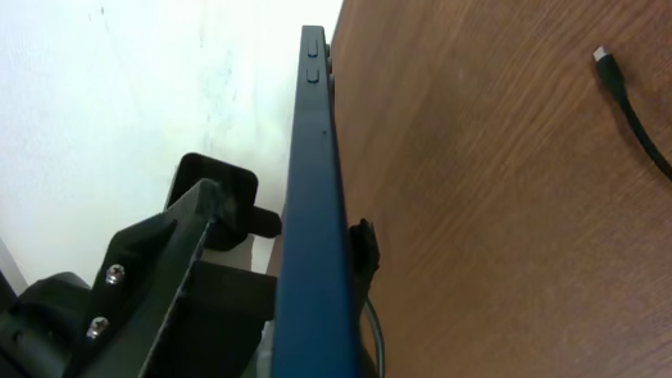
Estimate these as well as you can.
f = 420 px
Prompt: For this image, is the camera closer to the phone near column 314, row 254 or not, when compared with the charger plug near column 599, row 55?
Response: yes

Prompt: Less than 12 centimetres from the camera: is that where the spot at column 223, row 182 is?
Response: no

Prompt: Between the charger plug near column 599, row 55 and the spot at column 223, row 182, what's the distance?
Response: roughly 227 millimetres

